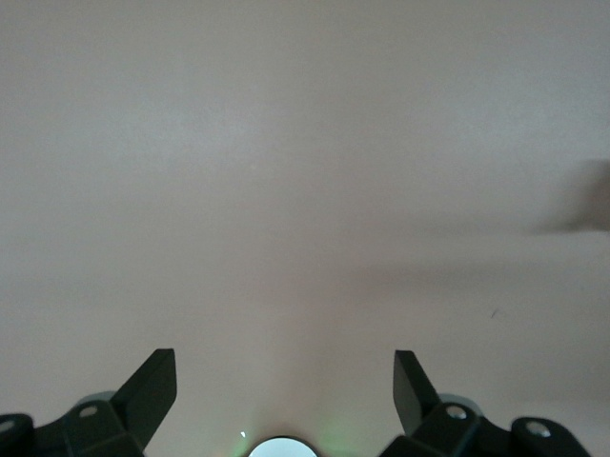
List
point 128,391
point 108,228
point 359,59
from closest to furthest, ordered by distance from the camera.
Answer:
point 128,391 → point 359,59 → point 108,228

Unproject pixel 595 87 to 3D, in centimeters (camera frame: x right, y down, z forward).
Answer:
(46.0, -23.3, 58.7)

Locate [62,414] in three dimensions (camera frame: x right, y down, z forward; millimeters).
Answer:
(-467, 346, 696)

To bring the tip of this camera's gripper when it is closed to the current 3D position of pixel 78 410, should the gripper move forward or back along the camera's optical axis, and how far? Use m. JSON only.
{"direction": "back", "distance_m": 0.059}

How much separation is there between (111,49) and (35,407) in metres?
0.663

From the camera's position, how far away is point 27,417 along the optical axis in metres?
0.105

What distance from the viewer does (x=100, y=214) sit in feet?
2.073

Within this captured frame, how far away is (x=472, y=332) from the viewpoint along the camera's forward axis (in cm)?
65.9

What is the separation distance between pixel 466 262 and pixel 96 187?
647mm

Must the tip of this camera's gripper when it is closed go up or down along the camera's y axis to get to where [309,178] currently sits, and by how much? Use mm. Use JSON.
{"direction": "up", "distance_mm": 153}

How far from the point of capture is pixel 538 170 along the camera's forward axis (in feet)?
2.002

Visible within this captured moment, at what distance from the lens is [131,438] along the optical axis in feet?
0.296

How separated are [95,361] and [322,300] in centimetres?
43.6

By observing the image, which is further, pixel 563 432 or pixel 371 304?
pixel 371 304

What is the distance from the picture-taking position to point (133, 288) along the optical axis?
654 millimetres

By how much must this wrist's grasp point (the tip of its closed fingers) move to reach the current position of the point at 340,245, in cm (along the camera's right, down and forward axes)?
(6.6, -4.1, 47.1)

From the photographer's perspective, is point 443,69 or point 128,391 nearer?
point 128,391

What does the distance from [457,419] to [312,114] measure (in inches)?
21.89

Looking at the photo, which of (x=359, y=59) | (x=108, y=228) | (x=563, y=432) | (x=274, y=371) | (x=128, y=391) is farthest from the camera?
(x=274, y=371)

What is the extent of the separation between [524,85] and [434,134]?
16.2 centimetres

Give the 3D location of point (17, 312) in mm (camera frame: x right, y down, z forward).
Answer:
(-526, 145, 663)

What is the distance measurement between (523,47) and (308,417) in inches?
28.93

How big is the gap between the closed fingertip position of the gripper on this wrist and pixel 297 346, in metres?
0.523

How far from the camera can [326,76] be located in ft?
1.934

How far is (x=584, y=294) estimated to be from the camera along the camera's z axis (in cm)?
64.4

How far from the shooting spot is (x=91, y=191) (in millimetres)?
625
